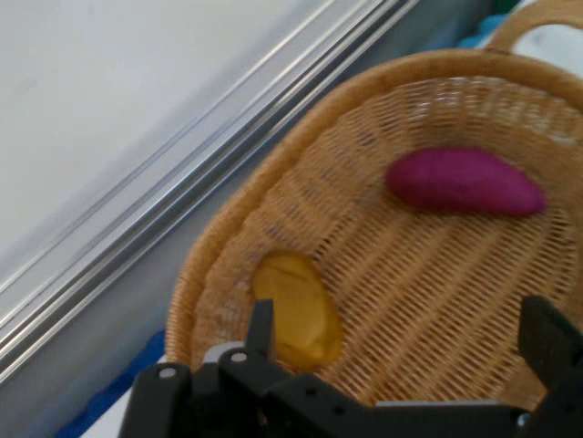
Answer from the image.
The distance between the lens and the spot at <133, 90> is 21.3 inches.
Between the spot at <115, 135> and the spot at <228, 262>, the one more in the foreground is the spot at <228, 262>.
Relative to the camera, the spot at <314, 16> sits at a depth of 23.9 inches.
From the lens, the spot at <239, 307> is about 16.6 inches away.
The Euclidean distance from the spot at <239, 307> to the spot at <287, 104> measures 9.5 inches.
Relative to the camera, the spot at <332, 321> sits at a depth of 14.6 inches.
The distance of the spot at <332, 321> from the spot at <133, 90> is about 12.4 inches.
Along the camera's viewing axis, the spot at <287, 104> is 22.5 inches out.
